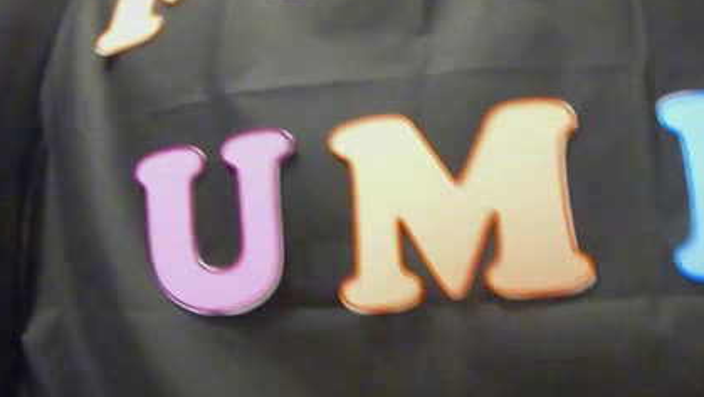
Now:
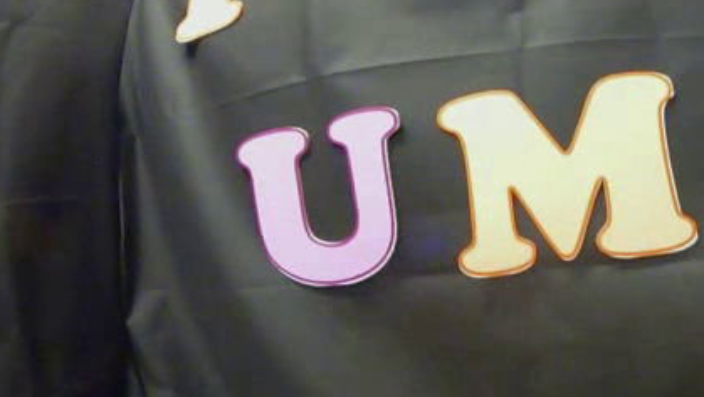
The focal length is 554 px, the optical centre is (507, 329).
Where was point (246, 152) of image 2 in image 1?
[144, 170]
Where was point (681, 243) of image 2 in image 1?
[577, 282]
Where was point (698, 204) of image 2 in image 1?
[596, 241]
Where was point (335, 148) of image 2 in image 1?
[227, 171]
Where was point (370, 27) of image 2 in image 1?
[277, 47]
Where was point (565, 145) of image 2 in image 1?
[457, 175]
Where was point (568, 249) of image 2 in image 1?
[456, 286]
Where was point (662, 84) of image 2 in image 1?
[564, 114]
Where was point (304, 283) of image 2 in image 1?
[190, 310]
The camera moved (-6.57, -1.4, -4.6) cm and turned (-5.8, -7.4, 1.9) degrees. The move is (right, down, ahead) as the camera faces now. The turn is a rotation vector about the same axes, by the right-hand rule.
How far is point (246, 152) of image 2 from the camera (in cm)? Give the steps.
Same point in image 1: (144, 170)
Lens distortion: too large to triangulate
Depth by eye ≈ 82.0 cm
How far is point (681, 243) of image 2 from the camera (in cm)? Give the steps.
Same point in image 1: (577, 282)
Lens distortion: too large to triangulate
Depth by eye ≈ 76.1 cm
